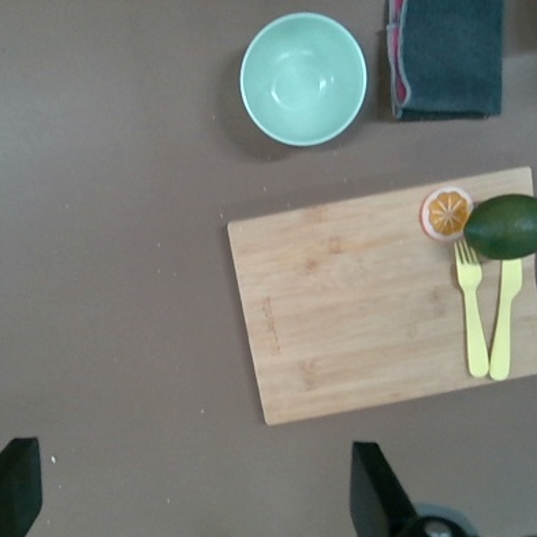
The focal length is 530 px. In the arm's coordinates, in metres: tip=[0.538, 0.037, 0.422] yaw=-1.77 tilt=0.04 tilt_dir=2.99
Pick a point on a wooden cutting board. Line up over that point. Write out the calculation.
Wooden cutting board: at (351, 299)
Where the gripper would land: (221, 253)
Gap right in the image ≈ 0.144 m
Gap up in the image ≈ -0.052 m
Image right, in the arm's axes = (cos(yaw), sin(yaw)) = (cos(-1.77), sin(-1.77)) = (-0.198, -0.980)
Image up, in the arm's axes = (-sin(yaw), cos(yaw)) = (0.980, -0.198)
Move = gap right × image right + gap up × image up = 0.144 × (-0.198, -0.980) + (-0.052) × (0.980, -0.198) = (-0.079, -0.131) m
Goal = tip + move = (0.538, 0.037) + (-0.079, -0.131) = (0.459, -0.094) m
Distance to move = √((-0.079)² + (-0.131)²) = 0.153 m
Already lined up (within 0.02 m)? 0.153 ≥ 0.02, so no
